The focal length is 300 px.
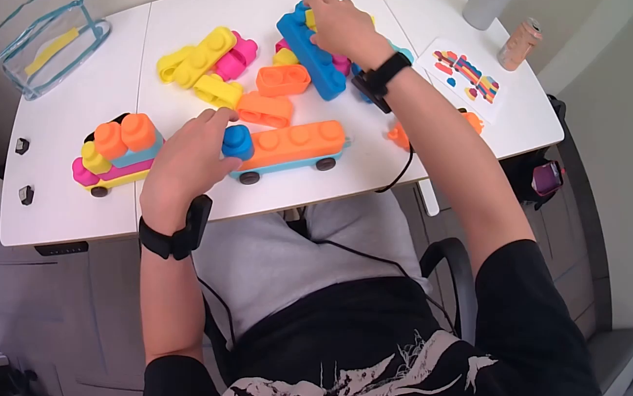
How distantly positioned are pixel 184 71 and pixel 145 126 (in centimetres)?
16.7

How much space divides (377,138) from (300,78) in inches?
6.74

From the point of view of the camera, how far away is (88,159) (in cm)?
34.2

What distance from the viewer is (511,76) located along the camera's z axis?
0.608m

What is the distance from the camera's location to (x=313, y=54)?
478 millimetres

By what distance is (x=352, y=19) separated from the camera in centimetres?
33.1

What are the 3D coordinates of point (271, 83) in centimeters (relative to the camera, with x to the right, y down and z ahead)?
(-7.2, -18.7, 46.2)

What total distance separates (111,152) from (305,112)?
0.327m

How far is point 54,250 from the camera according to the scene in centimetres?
41.7

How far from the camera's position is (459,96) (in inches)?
22.20

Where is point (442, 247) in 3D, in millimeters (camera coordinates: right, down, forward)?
(245, 100, 538)

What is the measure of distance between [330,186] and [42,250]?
1.963 feet

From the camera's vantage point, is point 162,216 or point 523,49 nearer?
point 162,216

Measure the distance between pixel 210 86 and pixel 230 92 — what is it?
4.1 centimetres

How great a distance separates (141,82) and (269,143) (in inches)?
13.21

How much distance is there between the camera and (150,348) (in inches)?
12.43

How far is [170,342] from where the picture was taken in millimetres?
316

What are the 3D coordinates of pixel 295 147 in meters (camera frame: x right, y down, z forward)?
(-0.030, -0.072, 0.421)

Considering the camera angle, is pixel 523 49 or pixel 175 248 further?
pixel 523 49

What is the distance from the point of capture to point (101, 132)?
32.0cm
